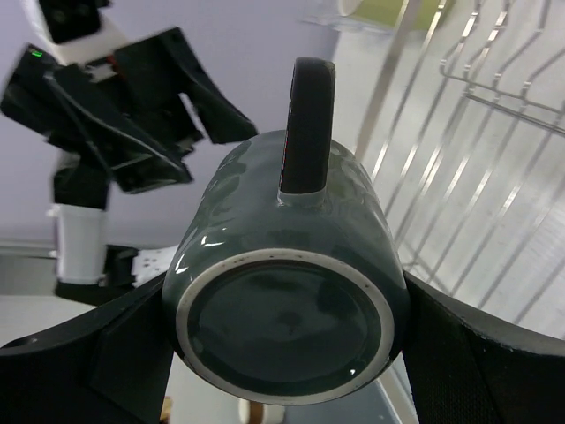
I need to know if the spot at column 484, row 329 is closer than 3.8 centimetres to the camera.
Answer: No
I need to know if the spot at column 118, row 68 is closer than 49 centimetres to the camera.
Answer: Yes
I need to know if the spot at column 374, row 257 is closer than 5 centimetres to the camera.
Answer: No
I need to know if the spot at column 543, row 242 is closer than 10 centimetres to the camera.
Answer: No
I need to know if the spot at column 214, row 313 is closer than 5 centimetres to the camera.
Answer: No
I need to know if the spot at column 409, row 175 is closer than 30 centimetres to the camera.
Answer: No
